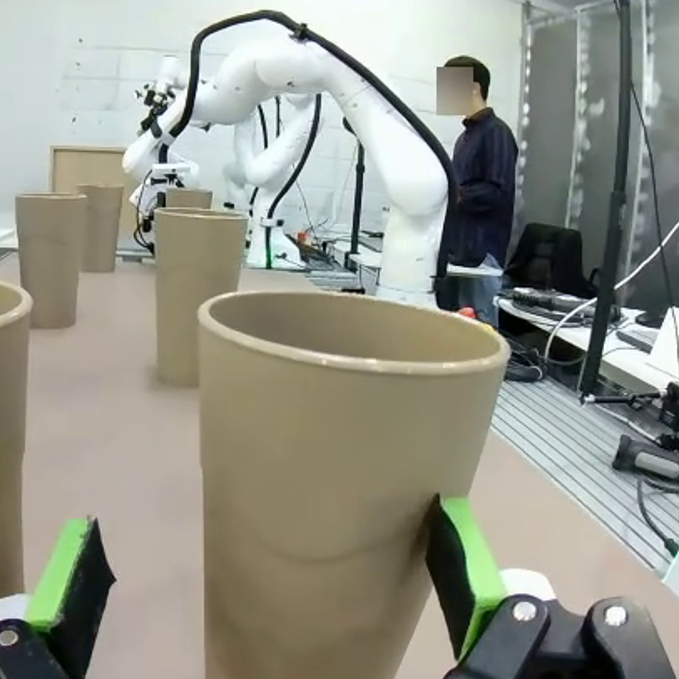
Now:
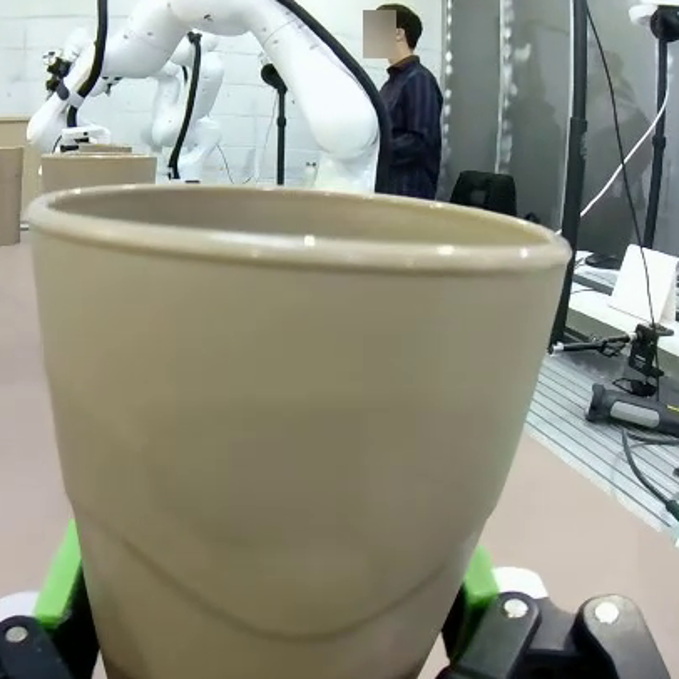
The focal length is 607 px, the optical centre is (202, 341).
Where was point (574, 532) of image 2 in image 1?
[550, 537]
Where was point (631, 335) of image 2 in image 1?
[662, 392]
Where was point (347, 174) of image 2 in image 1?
[417, 228]
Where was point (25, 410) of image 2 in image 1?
[131, 414]
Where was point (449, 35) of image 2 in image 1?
[527, 87]
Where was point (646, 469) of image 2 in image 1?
[656, 511]
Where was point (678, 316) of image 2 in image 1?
out of view
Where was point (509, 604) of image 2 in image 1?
on the gripper
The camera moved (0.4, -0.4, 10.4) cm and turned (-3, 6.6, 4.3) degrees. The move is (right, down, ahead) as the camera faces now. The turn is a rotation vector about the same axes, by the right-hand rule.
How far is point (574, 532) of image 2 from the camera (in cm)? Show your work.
Match in image 1: (550, 537)
Lens distortion: too large to triangulate
Depth by eye ≈ 25.7 cm
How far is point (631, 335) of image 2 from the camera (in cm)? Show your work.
Match in image 1: (662, 392)
Lens distortion: too large to triangulate
Depth by eye ≈ 74.5 cm
